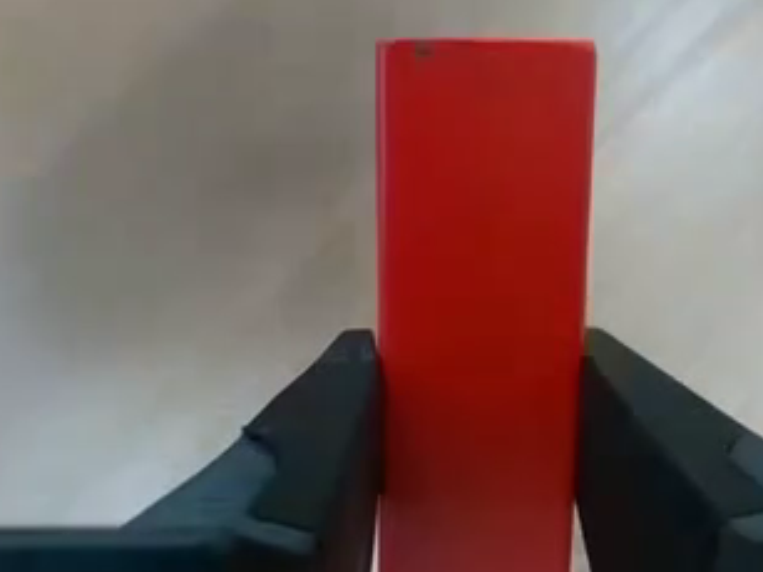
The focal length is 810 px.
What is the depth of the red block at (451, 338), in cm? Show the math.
True size ≈ 2.4 cm
Edges: (379, 338), (582, 338)
Apparent size = 582 - 379 = 203 px
Depth = focal length * true size / apparent size = 810 * 2.4 / 203 = 9.6 cm
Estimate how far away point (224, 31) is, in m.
0.147
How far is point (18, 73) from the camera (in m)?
0.145
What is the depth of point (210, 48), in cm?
14.7
